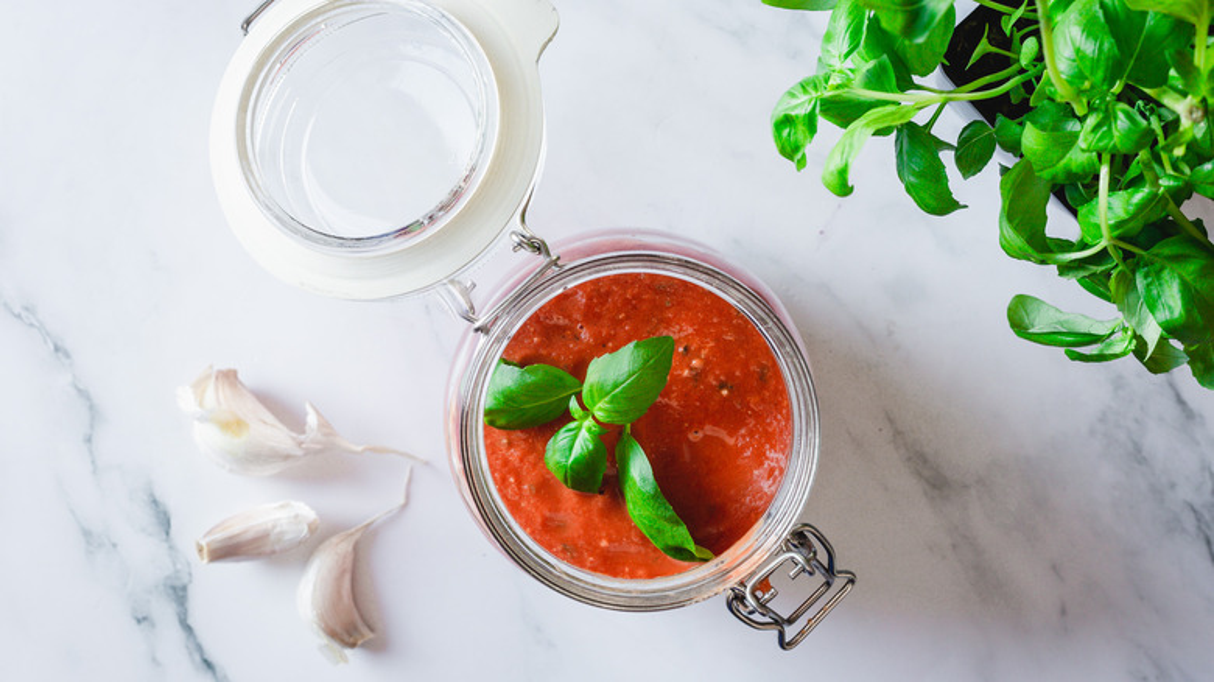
Query: how wide the jar rim @ (595, 581) is? No need to be exact. Say it as you would aloud.
Result: nine centimetres
Query: Give your best guess for how wide the basil sprig @ (584, 435) is. No need to be exact. Say it as you would aloud.
Result: four centimetres
Query: How long is it, the basil sprig @ (584, 435)? No need to be exact. Say it as you would aloud.
Result: six centimetres
Query: between the basil sprig @ (584, 435) and the garlic clove @ (256, 427) which is further from camera
Result: the garlic clove
Query: distance camera the jar handle @ (800, 562)
No need to be exact. Say it as you would aloud.
Result: thirty-eight centimetres
Query: check: width of the red sauce @ (677, 433) < 4 centimetres? (Y/N)
Result: N
